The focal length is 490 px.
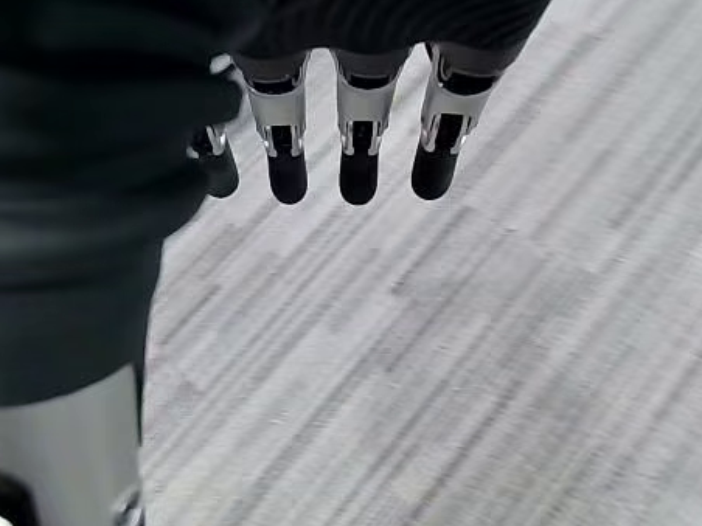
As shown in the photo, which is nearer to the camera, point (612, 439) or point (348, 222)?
point (612, 439)

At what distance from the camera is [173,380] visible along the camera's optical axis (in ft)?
2.26

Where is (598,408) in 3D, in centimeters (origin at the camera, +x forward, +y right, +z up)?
(57.4, 28.3, -16.8)

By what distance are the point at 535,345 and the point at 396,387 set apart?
180 millimetres

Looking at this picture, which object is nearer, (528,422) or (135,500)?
(135,500)

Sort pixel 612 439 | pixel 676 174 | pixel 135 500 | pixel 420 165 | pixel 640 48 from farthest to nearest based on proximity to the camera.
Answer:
1. pixel 640 48
2. pixel 676 174
3. pixel 612 439
4. pixel 420 165
5. pixel 135 500

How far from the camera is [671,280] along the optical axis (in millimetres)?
633

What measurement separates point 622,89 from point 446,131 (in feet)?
2.49

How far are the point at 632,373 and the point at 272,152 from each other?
1.861ft

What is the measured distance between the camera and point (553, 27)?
877 mm

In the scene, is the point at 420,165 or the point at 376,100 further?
the point at 420,165

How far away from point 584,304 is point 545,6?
1.979 feet

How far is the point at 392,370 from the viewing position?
25.29 inches

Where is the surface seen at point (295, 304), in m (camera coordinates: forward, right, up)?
(0.715, -0.083, -0.062)

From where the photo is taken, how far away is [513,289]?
667 millimetres

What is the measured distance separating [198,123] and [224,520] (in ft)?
2.09

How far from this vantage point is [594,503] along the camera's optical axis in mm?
527

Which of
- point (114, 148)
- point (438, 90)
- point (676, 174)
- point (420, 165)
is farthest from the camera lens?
point (676, 174)

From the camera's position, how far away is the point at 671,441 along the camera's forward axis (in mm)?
542

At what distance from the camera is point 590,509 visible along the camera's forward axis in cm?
52.5

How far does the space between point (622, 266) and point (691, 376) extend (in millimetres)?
154

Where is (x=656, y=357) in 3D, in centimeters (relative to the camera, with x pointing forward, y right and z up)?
(59.0, 35.3, -11.1)

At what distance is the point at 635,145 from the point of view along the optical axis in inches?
29.10
